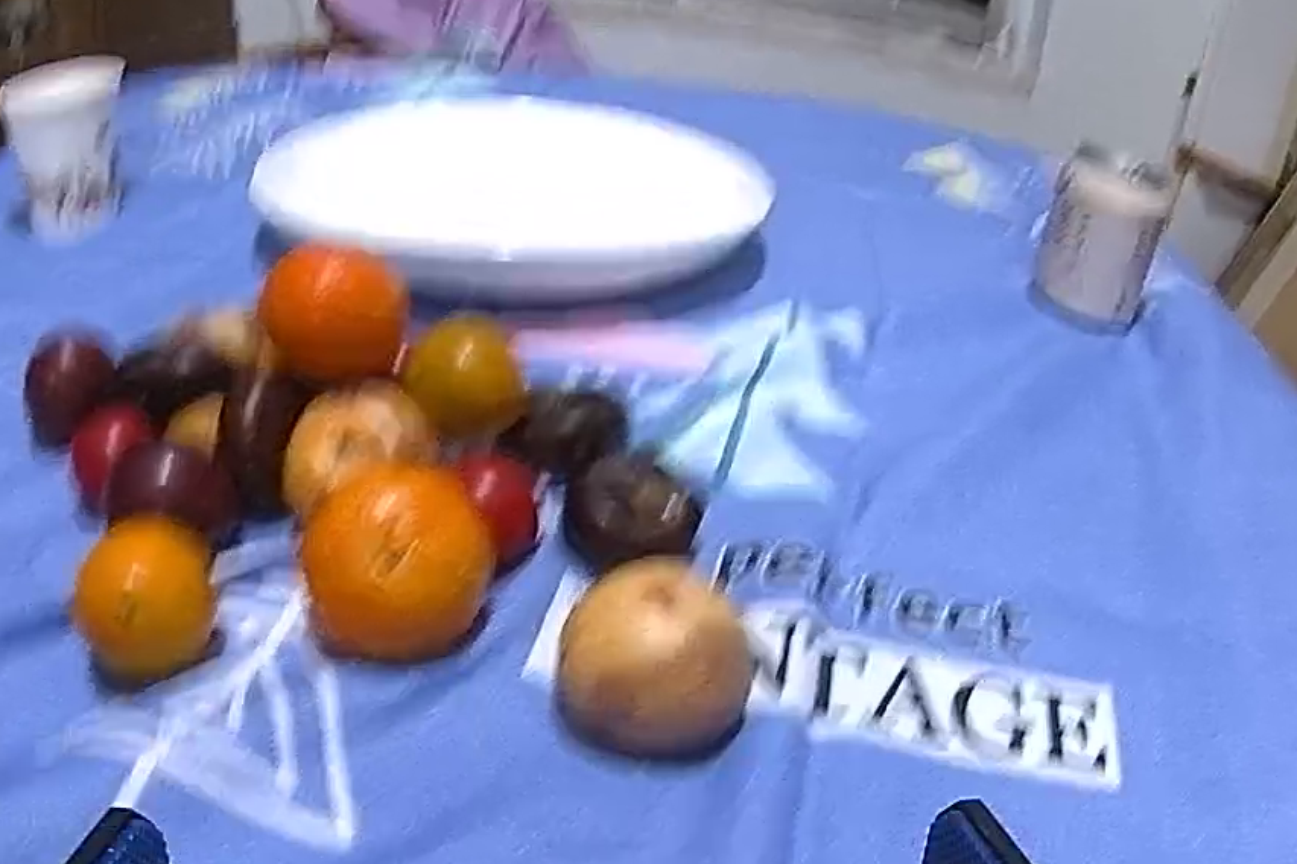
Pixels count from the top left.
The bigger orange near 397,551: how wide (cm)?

4.6 cm.

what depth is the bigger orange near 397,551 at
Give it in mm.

214 mm.

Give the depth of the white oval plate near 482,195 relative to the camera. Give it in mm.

479 mm.

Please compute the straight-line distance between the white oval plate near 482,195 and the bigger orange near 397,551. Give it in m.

0.327 m.

